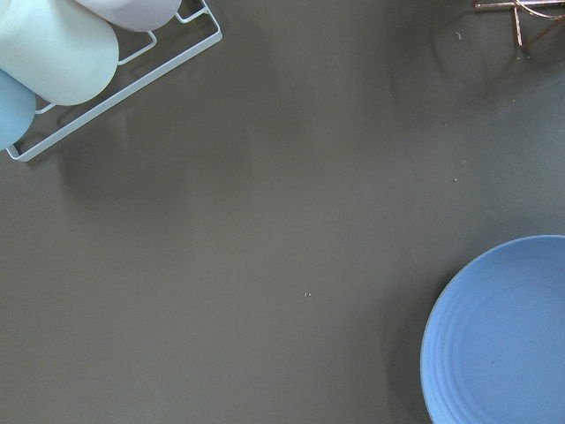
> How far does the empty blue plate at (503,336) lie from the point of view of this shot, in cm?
37.9
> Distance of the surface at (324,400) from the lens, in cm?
37.7
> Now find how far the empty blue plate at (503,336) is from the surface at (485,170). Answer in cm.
15.5
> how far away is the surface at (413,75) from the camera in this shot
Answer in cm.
38.9
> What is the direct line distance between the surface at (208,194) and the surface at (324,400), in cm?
21.8
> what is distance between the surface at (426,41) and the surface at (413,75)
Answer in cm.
3.5
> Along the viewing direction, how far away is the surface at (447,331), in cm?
37.5
